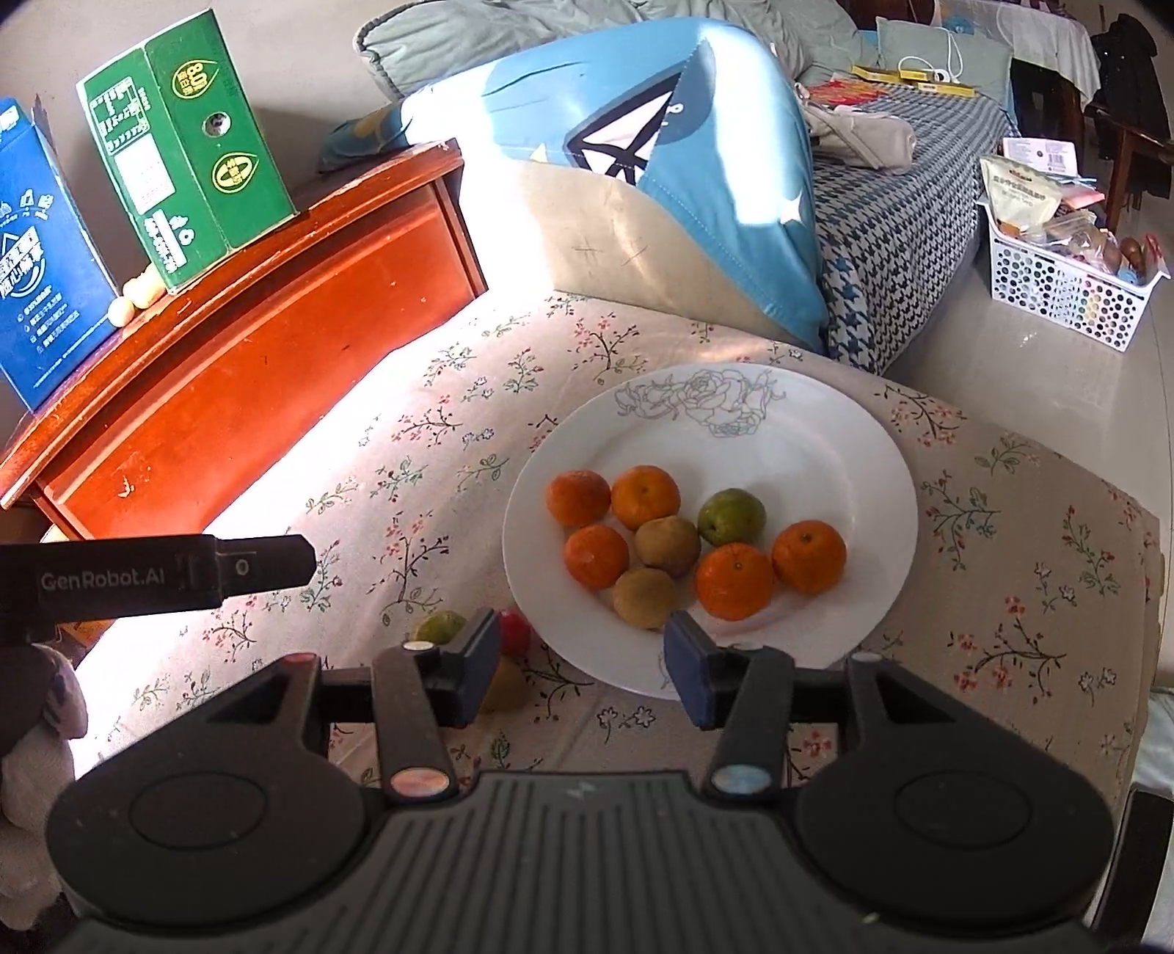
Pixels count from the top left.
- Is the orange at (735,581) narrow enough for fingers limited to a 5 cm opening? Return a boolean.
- True
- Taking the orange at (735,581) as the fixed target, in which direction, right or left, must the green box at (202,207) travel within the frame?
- Right.
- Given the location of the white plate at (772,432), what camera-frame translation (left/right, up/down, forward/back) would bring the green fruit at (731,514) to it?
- Right 4.0 cm, up 4.2 cm, forward 5.7 cm.
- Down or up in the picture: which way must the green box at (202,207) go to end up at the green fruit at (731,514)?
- Down.
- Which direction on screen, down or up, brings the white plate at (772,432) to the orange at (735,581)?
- Down.
